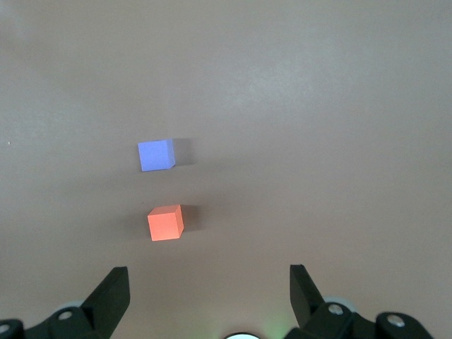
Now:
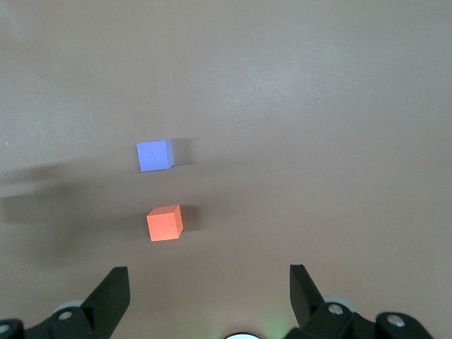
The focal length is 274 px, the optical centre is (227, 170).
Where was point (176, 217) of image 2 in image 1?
[177, 216]
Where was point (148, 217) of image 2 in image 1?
[149, 216]
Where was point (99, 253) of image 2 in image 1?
[100, 252]
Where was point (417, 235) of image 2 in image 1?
[417, 236]
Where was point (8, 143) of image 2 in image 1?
[9, 142]
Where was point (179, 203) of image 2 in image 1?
[179, 202]
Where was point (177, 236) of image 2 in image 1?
[178, 236]
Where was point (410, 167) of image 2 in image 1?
[411, 167]
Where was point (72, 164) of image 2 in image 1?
[73, 163]
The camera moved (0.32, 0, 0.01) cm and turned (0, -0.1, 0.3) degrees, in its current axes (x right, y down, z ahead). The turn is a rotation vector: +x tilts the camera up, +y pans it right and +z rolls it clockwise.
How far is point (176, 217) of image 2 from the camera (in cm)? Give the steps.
In image 1: (177, 216)
Lens distortion: small
Without the rotation = (177, 216) rotated by (0, 0.1, -0.3) degrees = (178, 216)
Disparity in x = 178 - 176 = 2 px, too small to triangulate
Estimated depth: about 60.9 cm
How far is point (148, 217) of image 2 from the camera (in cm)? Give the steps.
In image 1: (149, 216)
Lens distortion: small
Without the rotation = (149, 216) rotated by (0, 0.1, -0.3) degrees = (150, 216)
Disparity in x = 150 - 148 = 2 px, too small to triangulate
Estimated depth: about 59.6 cm
